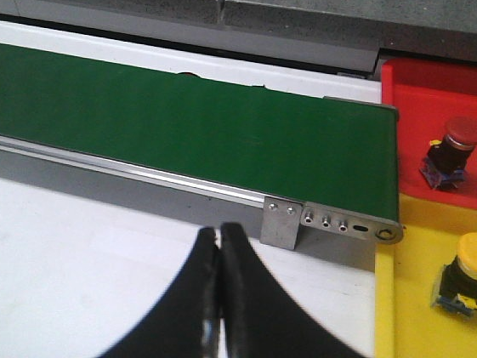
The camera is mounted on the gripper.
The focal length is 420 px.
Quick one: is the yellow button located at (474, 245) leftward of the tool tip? no
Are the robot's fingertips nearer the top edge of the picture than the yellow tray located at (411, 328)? yes
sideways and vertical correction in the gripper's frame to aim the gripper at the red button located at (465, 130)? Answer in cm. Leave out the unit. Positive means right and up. [23.2, -5.8]
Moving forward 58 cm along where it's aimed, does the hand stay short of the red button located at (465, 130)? no
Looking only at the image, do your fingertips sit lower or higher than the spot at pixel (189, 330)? higher
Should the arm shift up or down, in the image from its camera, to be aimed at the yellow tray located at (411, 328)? down
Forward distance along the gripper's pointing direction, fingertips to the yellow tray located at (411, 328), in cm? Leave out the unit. 17.1
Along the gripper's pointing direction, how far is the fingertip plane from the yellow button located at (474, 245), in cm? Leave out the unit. 17.0
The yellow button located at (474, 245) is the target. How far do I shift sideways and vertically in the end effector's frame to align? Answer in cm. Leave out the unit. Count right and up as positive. [18.7, -10.9]
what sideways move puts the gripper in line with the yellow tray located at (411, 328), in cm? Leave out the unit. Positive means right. 15.5
